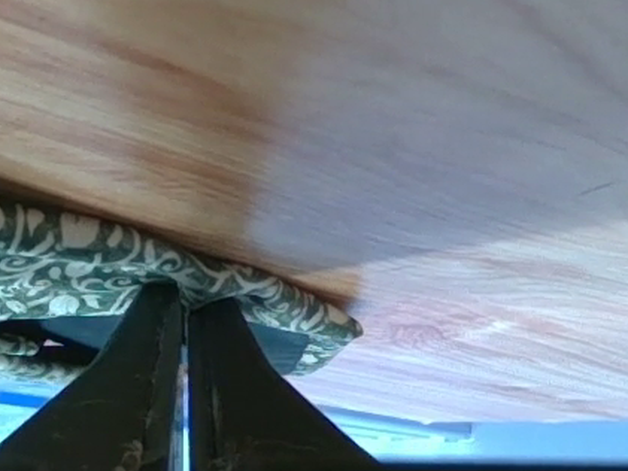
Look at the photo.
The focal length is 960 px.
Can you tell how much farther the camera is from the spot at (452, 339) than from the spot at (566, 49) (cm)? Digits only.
12.7
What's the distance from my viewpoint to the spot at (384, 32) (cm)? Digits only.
6.7
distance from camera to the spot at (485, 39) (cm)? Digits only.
6.8
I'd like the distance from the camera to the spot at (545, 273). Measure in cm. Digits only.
13.6
